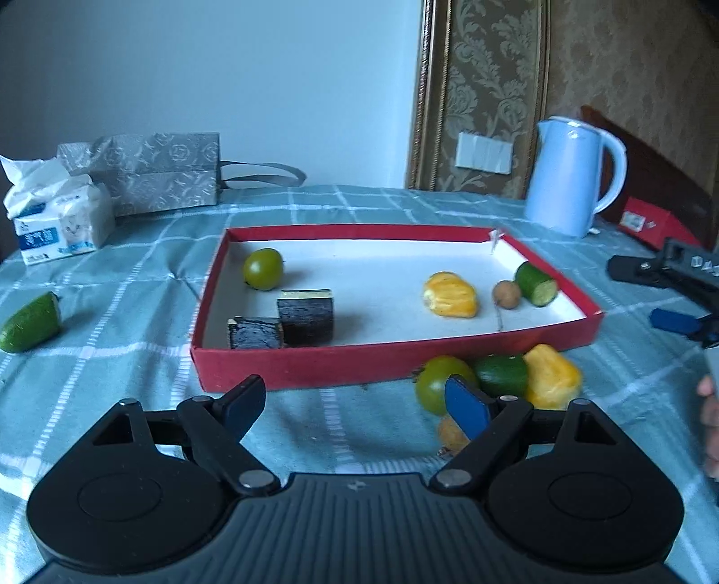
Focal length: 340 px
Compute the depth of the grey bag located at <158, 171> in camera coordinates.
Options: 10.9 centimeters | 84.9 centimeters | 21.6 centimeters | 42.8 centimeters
42.8 centimeters
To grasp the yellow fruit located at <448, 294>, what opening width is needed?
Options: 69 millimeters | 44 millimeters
44 millimeters
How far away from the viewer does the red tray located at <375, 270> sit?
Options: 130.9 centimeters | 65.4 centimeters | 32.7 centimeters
32.7 centimeters
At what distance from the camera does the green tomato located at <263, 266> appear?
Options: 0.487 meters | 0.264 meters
0.264 meters
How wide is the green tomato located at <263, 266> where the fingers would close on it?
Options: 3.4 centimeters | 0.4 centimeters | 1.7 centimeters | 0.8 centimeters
3.4 centimeters
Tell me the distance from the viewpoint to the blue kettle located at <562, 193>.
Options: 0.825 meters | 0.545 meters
0.545 meters
